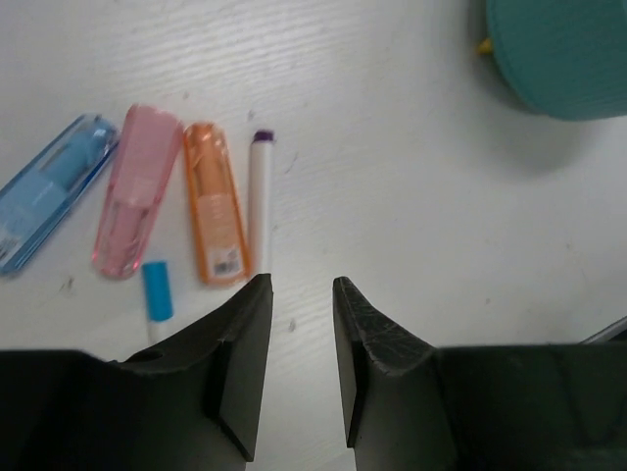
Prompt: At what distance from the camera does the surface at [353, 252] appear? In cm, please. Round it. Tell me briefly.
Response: 24 centimetres.

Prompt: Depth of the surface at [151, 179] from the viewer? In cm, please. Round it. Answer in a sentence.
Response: It's roughly 19 centimetres from the lens.

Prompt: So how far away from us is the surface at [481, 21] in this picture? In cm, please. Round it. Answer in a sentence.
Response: It's about 26 centimetres away.

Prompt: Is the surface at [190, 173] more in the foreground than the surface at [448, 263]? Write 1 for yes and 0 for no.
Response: 1

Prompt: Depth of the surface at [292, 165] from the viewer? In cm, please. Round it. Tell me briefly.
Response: Estimated at 22 centimetres.

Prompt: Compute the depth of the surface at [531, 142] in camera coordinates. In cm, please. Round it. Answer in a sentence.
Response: The depth is 28 centimetres.

